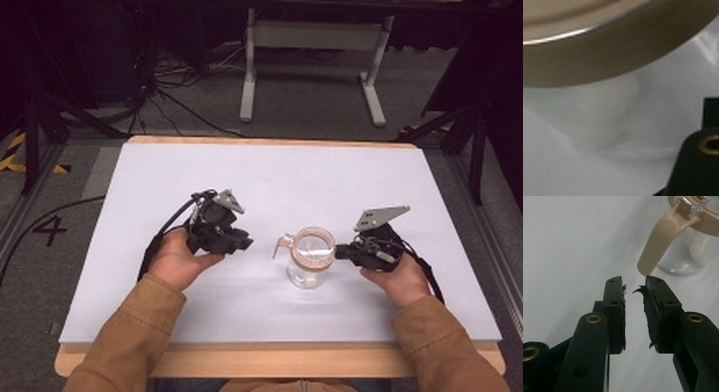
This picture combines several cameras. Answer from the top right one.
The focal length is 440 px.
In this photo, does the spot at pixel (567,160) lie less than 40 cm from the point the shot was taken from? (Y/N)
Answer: Y
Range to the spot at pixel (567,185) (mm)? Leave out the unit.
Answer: 158
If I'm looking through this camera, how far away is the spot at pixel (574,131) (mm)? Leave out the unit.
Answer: 164
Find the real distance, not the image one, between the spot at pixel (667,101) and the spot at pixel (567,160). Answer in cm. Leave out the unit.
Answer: 3.9
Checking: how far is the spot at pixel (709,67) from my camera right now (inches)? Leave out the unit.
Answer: 6.3
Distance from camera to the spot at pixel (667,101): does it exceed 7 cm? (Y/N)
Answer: Y
